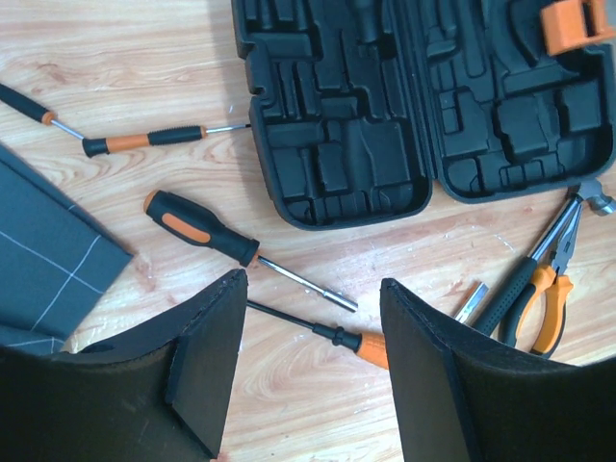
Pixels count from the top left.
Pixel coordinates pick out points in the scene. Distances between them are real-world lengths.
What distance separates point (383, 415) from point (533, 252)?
0.213 meters
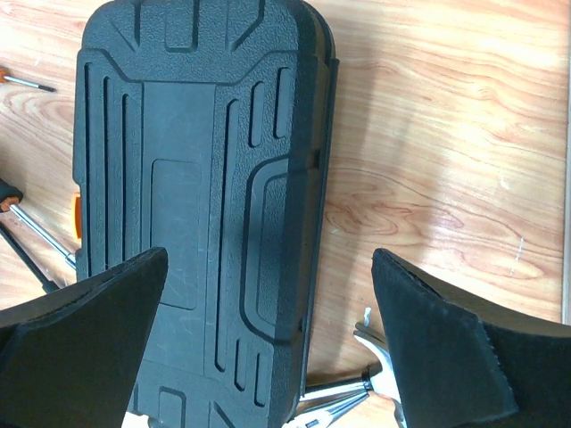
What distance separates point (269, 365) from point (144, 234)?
0.098 meters
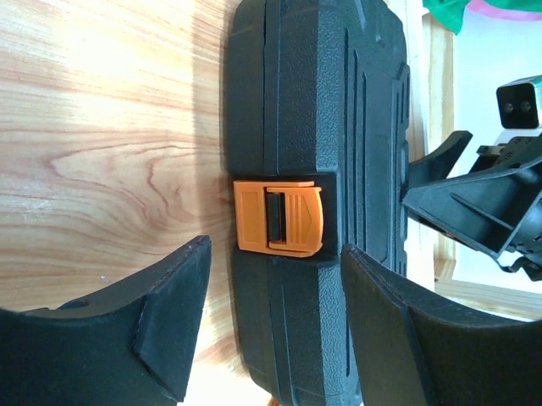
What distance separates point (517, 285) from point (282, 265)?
0.529 meters
